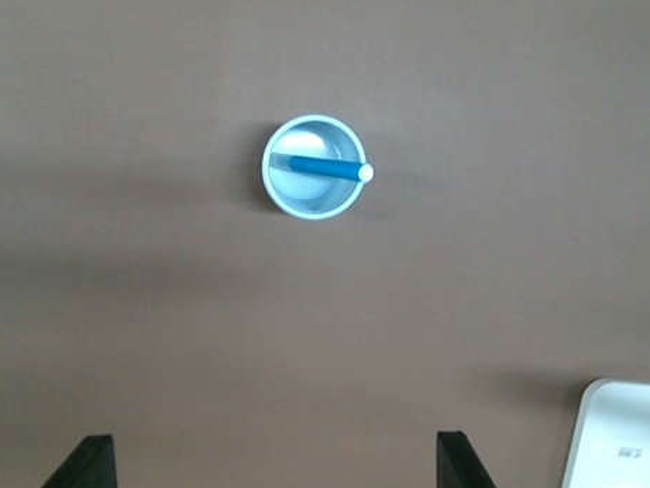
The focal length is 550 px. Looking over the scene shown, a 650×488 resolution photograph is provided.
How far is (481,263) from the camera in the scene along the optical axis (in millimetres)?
604

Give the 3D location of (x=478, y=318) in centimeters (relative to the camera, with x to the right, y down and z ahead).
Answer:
(17.2, 8.3, 61.5)

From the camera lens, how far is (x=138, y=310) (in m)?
0.57

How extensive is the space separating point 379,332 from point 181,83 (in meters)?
0.33

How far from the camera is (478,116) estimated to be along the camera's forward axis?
1.882ft

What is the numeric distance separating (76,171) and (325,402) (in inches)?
14.15

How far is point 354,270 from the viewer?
0.59m

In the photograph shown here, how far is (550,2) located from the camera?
1.840 ft

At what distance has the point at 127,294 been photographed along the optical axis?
0.56 meters

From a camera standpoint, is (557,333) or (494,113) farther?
(557,333)

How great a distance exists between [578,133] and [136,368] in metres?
0.54

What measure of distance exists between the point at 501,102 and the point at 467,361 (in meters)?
0.29

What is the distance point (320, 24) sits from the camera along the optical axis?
1.767 feet

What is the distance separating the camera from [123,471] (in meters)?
0.60

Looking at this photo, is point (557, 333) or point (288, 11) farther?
point (557, 333)

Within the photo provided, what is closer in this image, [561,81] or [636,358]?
[561,81]

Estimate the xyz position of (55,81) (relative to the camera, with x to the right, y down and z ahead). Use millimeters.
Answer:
(-260, -158, 519)
